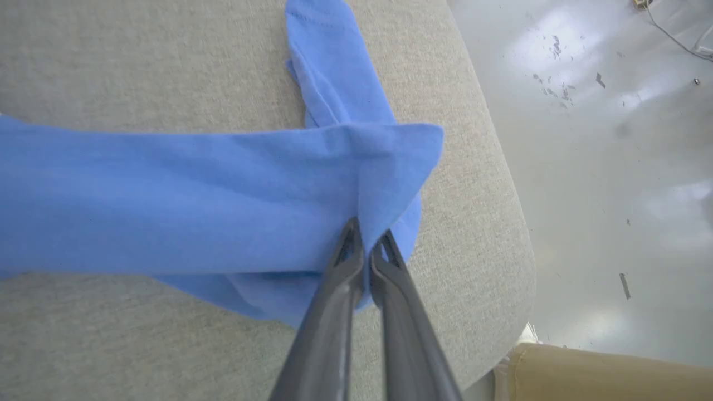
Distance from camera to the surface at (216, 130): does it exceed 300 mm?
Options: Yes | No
No
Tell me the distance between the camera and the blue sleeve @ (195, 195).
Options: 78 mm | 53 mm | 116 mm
116 mm
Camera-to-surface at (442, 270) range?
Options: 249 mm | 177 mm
177 mm
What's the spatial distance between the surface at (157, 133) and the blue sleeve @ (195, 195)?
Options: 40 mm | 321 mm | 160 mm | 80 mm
40 mm
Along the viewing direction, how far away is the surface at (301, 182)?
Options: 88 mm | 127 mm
127 mm
